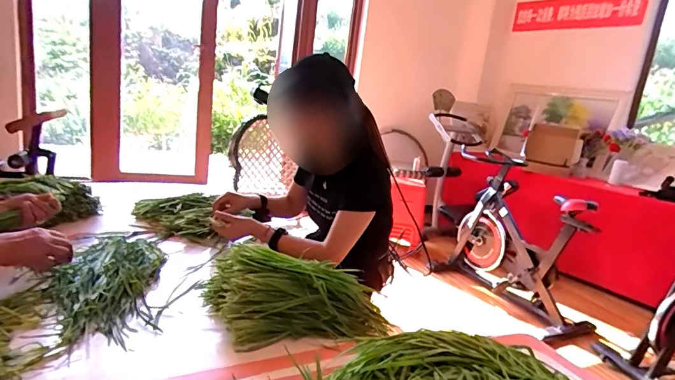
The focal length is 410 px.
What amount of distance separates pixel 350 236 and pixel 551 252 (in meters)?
1.735

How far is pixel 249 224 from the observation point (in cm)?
103.7

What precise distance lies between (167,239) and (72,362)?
48.1 centimetres

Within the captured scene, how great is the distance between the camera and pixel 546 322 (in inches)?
88.37

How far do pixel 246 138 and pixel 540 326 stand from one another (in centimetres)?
189.0

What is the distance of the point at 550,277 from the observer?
92.50 inches

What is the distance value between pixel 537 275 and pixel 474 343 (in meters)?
2.088

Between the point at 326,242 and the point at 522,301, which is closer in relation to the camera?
the point at 326,242

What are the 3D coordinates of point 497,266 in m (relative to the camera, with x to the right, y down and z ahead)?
(1.042, 0.495, 2.643)

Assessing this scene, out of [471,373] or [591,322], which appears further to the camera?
[591,322]

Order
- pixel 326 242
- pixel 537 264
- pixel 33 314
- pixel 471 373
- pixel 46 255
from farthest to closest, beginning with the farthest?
pixel 537 264 > pixel 326 242 > pixel 46 255 > pixel 33 314 > pixel 471 373

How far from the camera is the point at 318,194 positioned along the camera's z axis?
1.138m

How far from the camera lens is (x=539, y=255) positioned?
236.8 cm

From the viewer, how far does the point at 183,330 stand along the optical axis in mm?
702

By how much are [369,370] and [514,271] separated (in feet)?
7.714

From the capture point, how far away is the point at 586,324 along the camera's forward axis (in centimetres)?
226.7

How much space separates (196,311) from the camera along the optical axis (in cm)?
76.4

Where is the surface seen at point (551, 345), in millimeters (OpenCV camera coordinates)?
(1109, 805, 2108)

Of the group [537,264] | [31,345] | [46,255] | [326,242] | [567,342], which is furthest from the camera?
[537,264]

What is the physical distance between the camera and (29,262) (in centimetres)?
75.6

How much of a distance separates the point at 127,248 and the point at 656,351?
2235 mm

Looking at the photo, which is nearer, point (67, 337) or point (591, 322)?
point (67, 337)

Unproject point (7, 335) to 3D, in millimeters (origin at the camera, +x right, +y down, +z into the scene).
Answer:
(-496, 218, 610)
